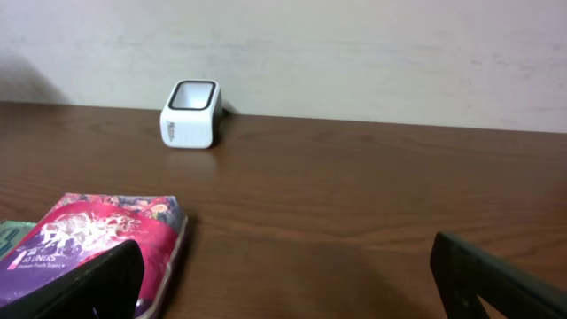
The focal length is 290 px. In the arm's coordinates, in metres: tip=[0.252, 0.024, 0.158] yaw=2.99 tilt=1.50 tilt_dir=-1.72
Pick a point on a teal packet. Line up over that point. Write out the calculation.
Teal packet: at (14, 229)
Where the gripper would land: below the image
Error right in the image ≈ -0.264 m
Error up in the image ≈ 0.143 m
Image right, in the arm's axes = (cos(yaw), sin(yaw)) = (cos(2.99), sin(2.99)) = (-0.989, 0.151)
Image up, in the arm's axes = (-sin(yaw), cos(yaw)) = (-0.151, -0.989)
Move = error right * image right + error up * image up = -0.264 * (-0.989, 0.151) + 0.143 * (-0.151, -0.989) = (0.240, -0.181) m
Target = tip + move = (0.252, 0.024) + (0.240, -0.181) = (0.492, -0.157) m
Length of the move = sqrt(0.240^2 + (-0.181)^2) = 0.301 m
Lined up to begin with (within 0.02 m)? 0.301 >= 0.02, so no
